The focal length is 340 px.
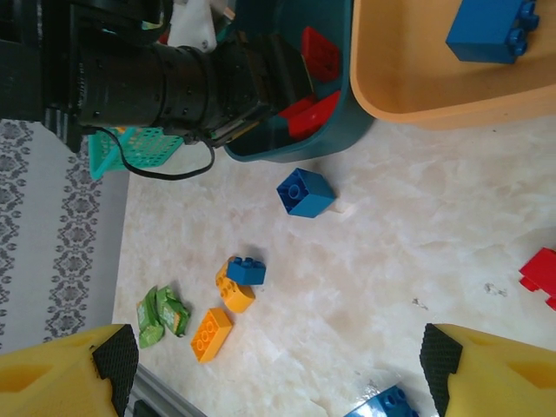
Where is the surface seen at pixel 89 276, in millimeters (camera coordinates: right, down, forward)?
(-393, 135, 709)

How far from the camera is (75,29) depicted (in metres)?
0.172

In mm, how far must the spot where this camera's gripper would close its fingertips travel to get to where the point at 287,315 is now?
276

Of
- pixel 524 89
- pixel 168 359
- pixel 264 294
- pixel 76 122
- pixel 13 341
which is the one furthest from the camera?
pixel 13 341

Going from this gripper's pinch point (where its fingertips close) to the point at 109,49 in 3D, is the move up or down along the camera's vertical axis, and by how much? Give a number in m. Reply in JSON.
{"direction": "up", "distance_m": 0.125}

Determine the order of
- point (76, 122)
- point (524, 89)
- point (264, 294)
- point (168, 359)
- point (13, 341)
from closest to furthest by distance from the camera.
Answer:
point (76, 122)
point (524, 89)
point (264, 294)
point (168, 359)
point (13, 341)

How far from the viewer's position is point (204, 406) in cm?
44.1

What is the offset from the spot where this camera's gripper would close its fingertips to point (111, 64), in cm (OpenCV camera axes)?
(-9.2, -11.7, 9.3)

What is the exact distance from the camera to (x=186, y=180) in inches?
21.28

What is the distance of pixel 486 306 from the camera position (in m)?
0.232

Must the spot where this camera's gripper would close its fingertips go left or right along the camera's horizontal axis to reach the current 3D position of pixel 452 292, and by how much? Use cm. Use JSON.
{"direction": "right", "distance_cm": 12.7}

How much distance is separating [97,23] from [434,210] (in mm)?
254

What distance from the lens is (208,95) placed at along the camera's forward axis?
0.795 feet

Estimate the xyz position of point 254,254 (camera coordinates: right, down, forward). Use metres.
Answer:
(-0.028, 0.051, 0.407)

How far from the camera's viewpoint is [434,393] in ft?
0.287

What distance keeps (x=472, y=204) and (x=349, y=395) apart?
0.627 feet

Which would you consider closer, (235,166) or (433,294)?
(433,294)

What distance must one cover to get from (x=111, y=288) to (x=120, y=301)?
0.084 metres

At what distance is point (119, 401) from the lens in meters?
0.085

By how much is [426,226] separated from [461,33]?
0.138 meters

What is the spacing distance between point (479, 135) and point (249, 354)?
31.9 centimetres

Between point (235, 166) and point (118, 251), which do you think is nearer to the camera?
point (235, 166)

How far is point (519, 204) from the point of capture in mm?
225

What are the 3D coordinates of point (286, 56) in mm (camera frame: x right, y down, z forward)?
(6, -124, 269)

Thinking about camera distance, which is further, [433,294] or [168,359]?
[168,359]

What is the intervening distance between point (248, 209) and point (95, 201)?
1.493 feet

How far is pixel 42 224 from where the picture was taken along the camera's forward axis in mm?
649
